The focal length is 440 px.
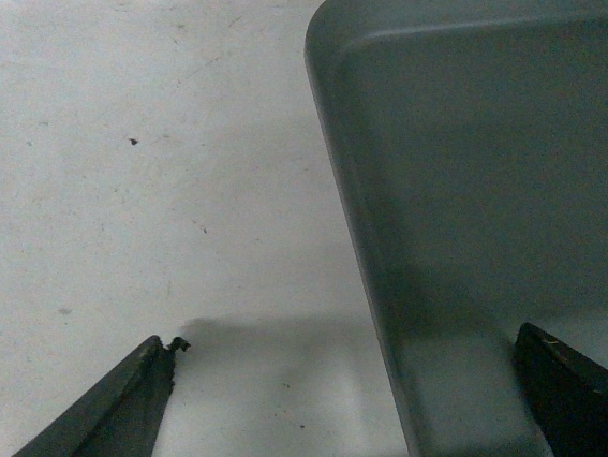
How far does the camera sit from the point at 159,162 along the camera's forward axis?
13.3 cm

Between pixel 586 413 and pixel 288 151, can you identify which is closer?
pixel 586 413

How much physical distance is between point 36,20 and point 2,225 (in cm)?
8.7

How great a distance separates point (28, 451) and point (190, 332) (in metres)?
0.047

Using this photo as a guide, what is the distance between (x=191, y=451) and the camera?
0.095 m

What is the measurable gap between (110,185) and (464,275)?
0.341 ft

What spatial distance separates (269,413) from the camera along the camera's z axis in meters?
0.100

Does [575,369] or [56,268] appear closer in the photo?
[575,369]

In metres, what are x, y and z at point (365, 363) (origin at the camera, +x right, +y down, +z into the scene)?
(0.015, 0.033, 0.106)

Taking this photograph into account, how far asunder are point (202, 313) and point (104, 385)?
0.114 feet

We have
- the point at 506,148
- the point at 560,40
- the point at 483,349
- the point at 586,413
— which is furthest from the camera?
the point at 560,40

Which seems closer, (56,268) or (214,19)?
(56,268)

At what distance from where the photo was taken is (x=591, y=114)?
0.478 ft

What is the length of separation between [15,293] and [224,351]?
5.8 centimetres

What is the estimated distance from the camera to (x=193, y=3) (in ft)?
0.555

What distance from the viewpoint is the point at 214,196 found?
0.128 meters

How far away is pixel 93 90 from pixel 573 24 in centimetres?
17.6

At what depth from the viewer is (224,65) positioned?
6.07 inches

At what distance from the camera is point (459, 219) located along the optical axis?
0.401ft

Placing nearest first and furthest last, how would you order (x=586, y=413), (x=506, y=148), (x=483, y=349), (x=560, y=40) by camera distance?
1. (x=586, y=413)
2. (x=483, y=349)
3. (x=506, y=148)
4. (x=560, y=40)

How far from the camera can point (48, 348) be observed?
0.345 feet

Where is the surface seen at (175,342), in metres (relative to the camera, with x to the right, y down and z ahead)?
(-0.032, 0.028, 0.106)

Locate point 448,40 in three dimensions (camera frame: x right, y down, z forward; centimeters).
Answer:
(5.2, -6.8, 15.9)
